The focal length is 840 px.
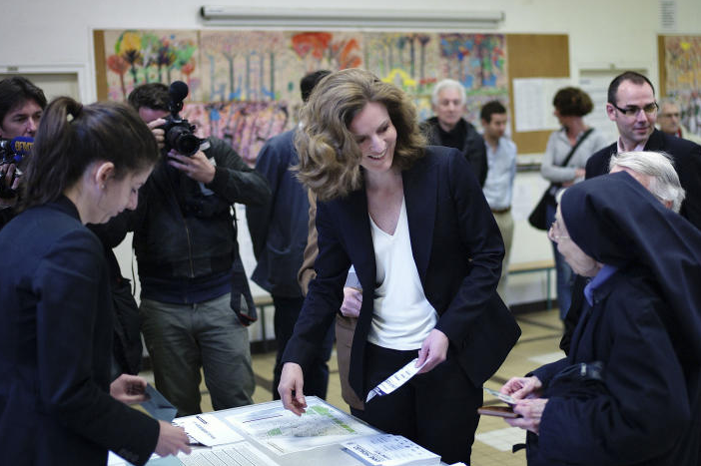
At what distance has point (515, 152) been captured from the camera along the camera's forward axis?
665cm

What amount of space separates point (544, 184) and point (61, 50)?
4185mm

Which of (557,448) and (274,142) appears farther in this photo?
(274,142)

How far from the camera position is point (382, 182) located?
2.38 metres

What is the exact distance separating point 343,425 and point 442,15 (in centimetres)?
531

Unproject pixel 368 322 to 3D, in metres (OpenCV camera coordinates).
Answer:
(0.05, 0.25, 2.33)

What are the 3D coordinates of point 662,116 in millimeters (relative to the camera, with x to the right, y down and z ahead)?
(2613, -978, 6909)

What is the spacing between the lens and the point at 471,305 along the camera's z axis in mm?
2216

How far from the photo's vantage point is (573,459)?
1614mm

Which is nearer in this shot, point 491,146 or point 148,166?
point 148,166

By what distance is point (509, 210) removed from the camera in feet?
21.2

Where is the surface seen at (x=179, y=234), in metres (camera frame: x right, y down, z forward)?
(-0.63, 0.01, 3.15)

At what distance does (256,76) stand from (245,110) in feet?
0.90

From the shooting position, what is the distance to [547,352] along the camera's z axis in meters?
5.95

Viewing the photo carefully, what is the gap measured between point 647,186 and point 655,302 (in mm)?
803

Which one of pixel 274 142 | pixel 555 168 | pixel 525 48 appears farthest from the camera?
pixel 525 48

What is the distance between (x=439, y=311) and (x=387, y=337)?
16 cm

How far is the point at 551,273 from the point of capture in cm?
764

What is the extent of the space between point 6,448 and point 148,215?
170 centimetres

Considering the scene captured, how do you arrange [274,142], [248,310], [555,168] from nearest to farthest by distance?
[248,310] < [274,142] < [555,168]

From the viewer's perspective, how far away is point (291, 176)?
4007 millimetres

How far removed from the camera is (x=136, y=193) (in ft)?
5.66

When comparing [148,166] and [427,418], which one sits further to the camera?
[427,418]
